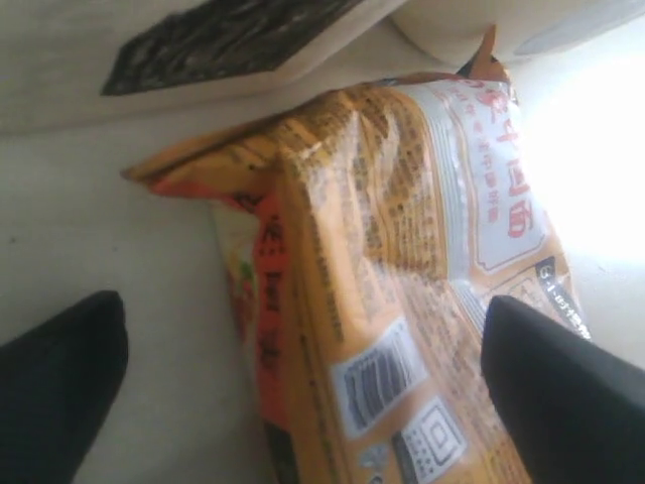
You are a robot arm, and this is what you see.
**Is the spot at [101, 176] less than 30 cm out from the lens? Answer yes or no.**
yes

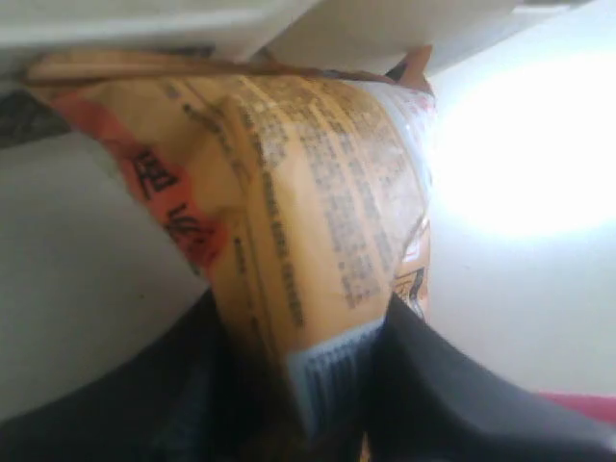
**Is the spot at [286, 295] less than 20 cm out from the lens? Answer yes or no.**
yes

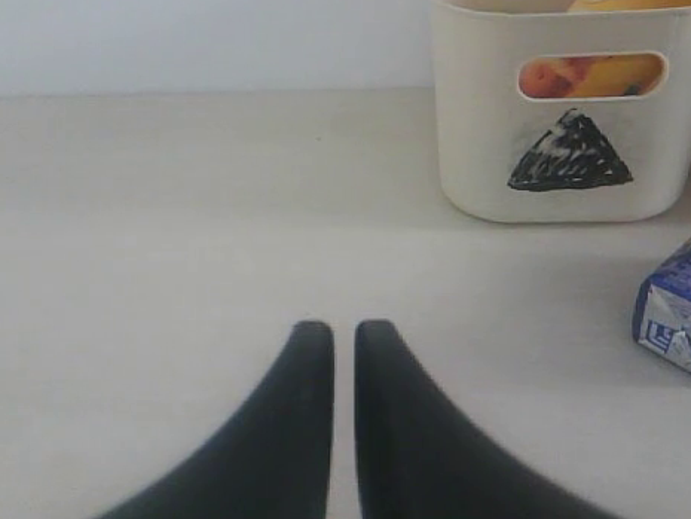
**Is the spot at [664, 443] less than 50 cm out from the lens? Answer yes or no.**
yes

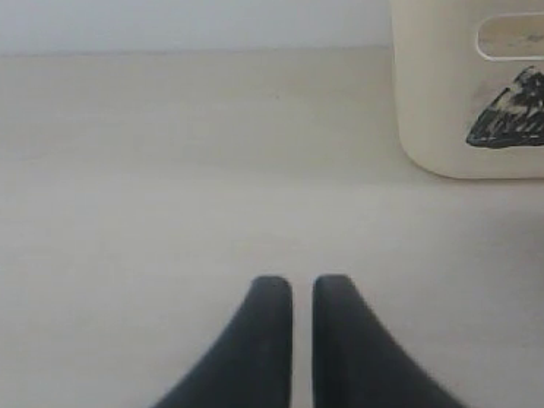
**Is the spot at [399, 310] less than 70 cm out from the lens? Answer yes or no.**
yes

